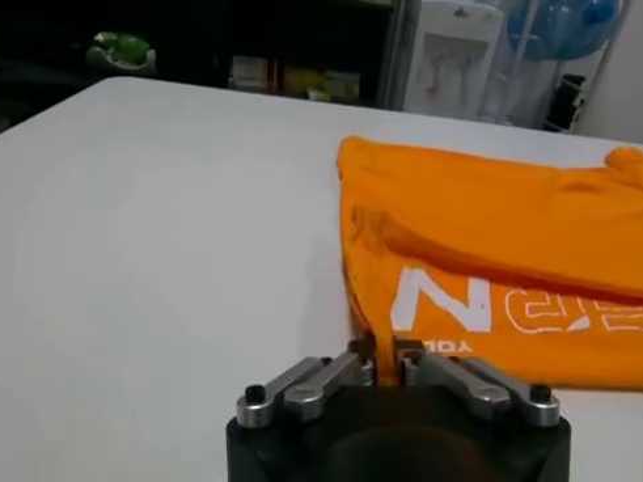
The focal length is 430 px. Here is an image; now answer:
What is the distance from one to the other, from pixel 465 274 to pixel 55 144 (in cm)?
33.8

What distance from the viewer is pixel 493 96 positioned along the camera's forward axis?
1.880 m

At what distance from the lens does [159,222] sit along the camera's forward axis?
0.953 feet

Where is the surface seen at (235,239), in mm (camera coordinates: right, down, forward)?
(-54, -1, 280)

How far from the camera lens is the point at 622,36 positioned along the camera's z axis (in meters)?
1.790

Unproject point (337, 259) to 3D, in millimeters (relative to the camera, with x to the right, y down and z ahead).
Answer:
(11, 12, 271)

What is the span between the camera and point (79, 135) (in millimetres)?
385

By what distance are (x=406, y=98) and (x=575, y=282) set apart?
145.3 cm

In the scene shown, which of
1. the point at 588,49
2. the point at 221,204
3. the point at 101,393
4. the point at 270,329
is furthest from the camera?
the point at 588,49

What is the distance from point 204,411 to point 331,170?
0.236 metres

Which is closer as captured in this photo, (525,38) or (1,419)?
(1,419)

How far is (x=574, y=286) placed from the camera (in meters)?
0.266

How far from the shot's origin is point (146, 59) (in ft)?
5.108

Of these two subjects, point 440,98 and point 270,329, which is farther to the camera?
point 440,98

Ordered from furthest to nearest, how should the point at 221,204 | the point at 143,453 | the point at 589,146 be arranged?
1. the point at 589,146
2. the point at 221,204
3. the point at 143,453

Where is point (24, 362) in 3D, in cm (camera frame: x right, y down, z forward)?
(-12.8, 5.2, 19.7)

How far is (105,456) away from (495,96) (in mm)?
2091

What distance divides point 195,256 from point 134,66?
1541 millimetres

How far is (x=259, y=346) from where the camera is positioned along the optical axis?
211 millimetres

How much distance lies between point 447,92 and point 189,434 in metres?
1.648

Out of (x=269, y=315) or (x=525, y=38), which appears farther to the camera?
(x=525, y=38)

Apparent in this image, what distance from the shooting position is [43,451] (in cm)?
16.6

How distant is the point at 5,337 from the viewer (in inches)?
8.16
